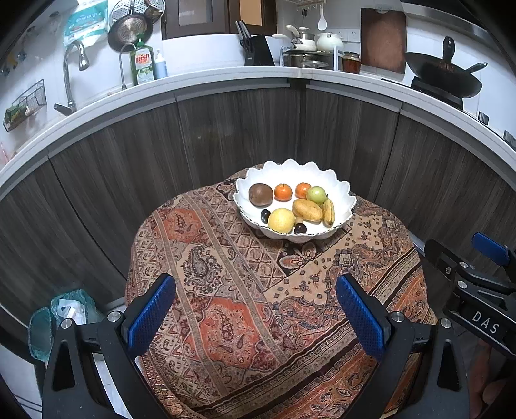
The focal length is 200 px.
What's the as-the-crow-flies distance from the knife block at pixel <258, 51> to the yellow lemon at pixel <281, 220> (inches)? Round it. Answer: 40
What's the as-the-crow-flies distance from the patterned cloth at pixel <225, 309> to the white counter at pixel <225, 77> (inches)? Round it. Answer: 22
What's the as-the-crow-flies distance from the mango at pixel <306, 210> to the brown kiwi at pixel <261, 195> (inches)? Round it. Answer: 4
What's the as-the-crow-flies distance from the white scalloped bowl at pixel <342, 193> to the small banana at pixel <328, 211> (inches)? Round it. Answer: 3
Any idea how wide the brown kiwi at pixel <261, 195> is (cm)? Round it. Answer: 6
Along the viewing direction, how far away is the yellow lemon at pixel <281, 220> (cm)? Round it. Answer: 39
